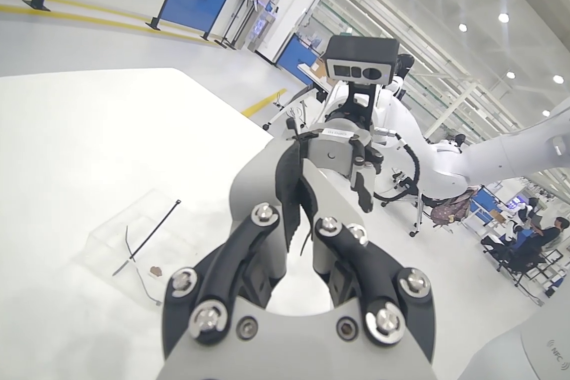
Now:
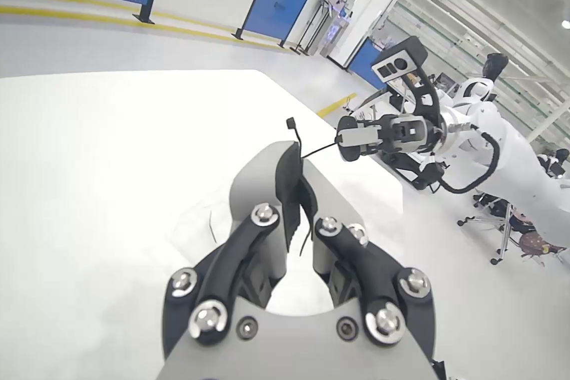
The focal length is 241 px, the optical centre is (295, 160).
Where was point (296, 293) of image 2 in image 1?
hidden
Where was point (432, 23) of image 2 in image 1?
[352, 23]
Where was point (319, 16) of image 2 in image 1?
[244, 9]
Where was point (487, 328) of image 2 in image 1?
hidden
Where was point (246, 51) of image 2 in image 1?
[164, 43]
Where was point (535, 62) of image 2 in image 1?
[437, 61]
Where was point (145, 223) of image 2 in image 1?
[48, 250]
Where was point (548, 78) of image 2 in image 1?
[448, 74]
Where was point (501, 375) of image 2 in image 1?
hidden
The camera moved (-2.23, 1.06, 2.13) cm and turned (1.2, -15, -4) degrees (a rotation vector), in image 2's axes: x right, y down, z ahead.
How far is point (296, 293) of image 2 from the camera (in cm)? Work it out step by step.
Match in image 1: hidden, so can't triangulate
Estimated depth ≈ 27.6 cm
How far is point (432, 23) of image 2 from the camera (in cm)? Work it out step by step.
Match in image 1: (352, 23)
Lens distortion: small
Corrected for the turn = (352, 23) rotated by (-1.2, 15, 4) degrees = (434, 22)
Shift in x = 434 − 432 = 2 px, too small to triangulate
Estimated depth ≈ 445.6 cm
